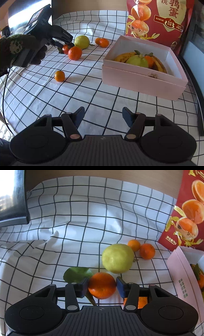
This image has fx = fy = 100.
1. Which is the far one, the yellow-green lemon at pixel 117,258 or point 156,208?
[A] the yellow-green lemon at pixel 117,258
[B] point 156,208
B
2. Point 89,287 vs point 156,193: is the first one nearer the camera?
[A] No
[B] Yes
B
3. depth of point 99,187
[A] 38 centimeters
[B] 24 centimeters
B
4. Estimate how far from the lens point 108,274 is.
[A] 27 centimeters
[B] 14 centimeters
B
